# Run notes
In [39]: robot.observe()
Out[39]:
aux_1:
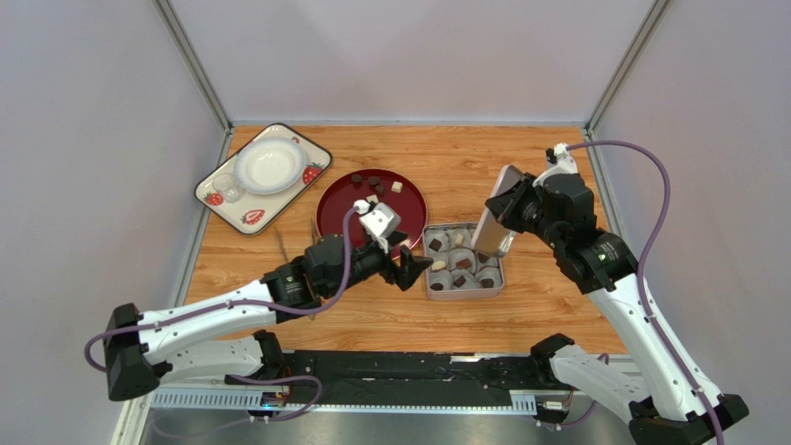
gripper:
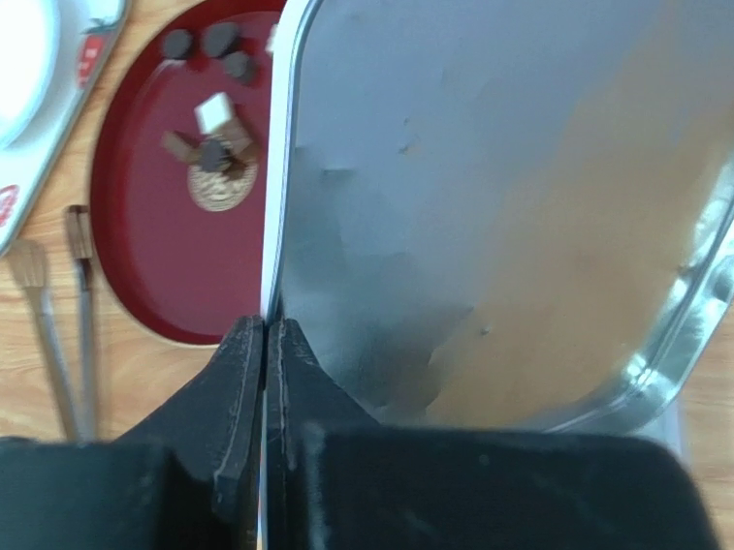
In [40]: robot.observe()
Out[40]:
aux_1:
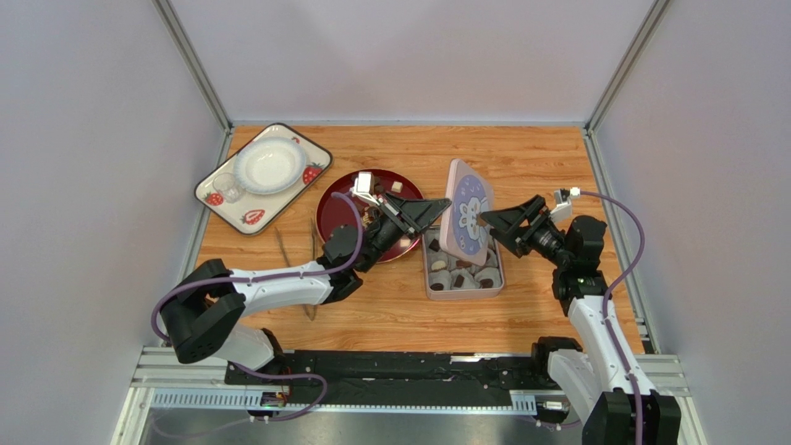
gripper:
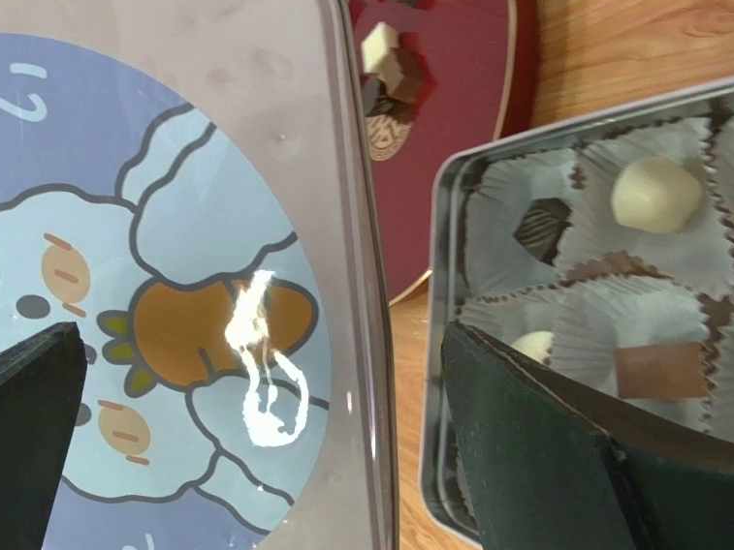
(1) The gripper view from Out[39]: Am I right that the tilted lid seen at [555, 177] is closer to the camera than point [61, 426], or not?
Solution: yep
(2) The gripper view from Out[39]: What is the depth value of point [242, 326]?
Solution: 0.132 metres
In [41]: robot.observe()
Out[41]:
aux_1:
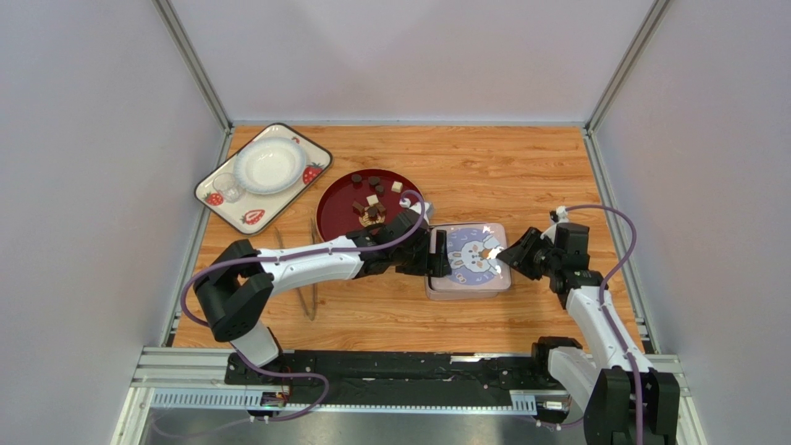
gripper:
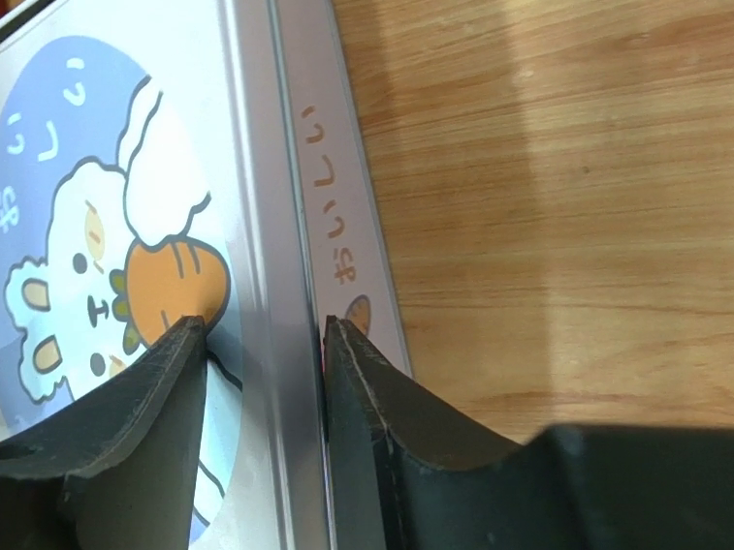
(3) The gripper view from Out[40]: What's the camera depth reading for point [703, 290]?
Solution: 0.241 metres
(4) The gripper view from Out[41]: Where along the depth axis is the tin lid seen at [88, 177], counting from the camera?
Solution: 0.173 metres
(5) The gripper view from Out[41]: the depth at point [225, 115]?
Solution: 0.138 metres
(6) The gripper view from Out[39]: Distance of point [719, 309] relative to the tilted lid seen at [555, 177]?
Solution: 0.079 metres
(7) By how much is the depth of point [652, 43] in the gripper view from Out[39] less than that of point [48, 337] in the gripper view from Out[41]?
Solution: 0.026 metres
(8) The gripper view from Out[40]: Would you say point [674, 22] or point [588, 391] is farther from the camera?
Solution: point [674, 22]
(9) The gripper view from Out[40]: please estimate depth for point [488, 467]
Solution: 0.121 metres
